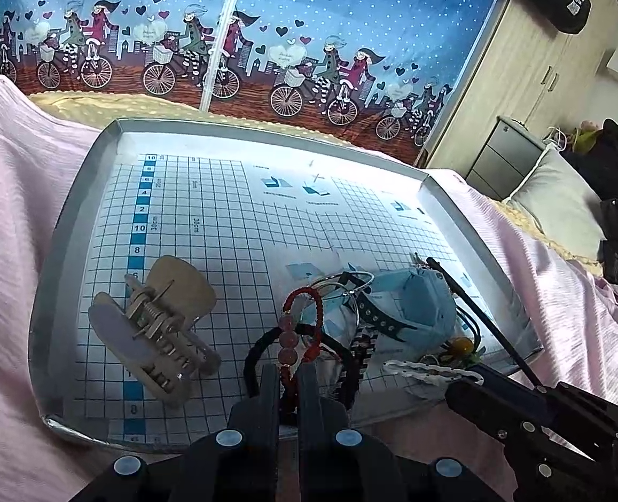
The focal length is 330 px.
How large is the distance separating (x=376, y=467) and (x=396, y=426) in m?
0.11

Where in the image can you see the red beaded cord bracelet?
(300,314)

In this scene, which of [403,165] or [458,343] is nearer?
[458,343]

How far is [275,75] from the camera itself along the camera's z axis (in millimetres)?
810

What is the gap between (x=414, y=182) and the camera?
374 mm

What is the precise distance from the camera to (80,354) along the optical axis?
0.12m

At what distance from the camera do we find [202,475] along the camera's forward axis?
2.22 inches

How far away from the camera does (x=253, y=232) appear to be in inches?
8.95

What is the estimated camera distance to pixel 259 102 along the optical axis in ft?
2.83

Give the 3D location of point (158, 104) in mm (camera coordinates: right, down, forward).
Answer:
(-189, -196, 364)

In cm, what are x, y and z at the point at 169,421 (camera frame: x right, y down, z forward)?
(-6.3, 7.6, 12.3)

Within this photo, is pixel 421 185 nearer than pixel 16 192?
No

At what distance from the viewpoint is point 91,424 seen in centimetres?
10.5

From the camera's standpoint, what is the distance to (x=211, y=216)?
0.22 meters

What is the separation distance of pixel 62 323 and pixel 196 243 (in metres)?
0.10

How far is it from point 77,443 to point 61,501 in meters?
0.03

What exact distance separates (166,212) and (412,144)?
107.9 cm

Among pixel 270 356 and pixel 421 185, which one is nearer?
pixel 270 356
